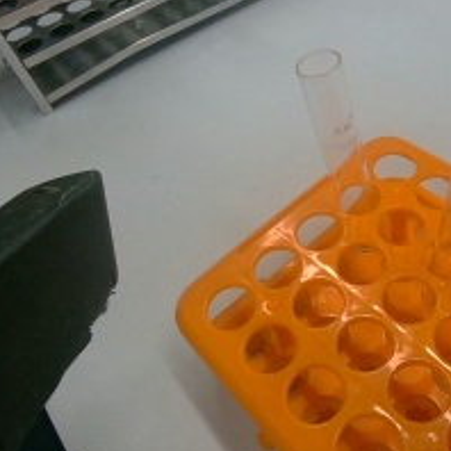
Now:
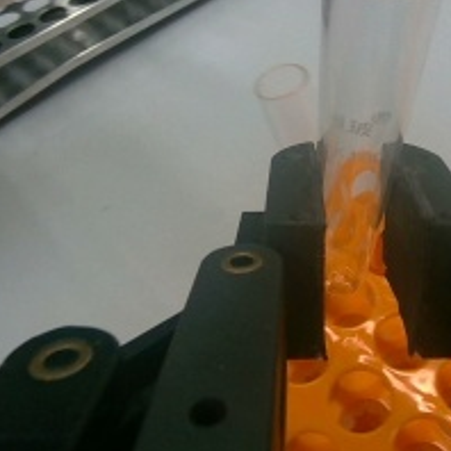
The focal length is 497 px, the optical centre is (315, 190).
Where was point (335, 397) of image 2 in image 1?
[344, 340]
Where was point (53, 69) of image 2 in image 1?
[116, 53]
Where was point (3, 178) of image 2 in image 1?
[66, 146]
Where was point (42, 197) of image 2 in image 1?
[99, 164]
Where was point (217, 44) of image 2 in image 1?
[265, 39]
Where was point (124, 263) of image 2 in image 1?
[167, 226]
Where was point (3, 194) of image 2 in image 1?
[65, 160]
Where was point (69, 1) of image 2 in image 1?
out of view
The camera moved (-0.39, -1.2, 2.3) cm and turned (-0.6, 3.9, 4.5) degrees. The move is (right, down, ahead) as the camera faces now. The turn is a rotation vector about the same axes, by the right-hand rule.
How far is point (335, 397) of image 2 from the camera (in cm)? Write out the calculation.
Match in image 1: (344, 340)
Lens distortion: small
Corrected for the turn = (344, 340) rotated by (0.6, -3.9, -4.5) degrees = (322, 333)
Shift in y = 333 - 397 = -64 px
Pixels from centre = 333 - 190 = 143 px
Depth = (focal length * move down - pixels from centre * move ahead) / shift = (497 * (-1.2) - 143 * 2.3) / (-64) = (-596.4 - 328.9) / (-64) = -925.3 / (-64) = 14.5 cm
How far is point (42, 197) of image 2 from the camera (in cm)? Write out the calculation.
Match in image 1: (99, 164)
Lens distortion: small
Corrected for the turn = (99, 164) rotated by (0.6, -3.9, -4.5) degrees = (56, 177)
Shift in y = 177 - 197 = -20 px
Pixels from centre = 177 - 190 = -13 px
Depth = (focal length * move down - pixels from centre * move ahead) / shift = (497 * (-1.2) - (-13) * 2.3) / (-20) = (-596.4 - (-29.9)) / (-20) = -566.5 / (-20) = 28.3 cm
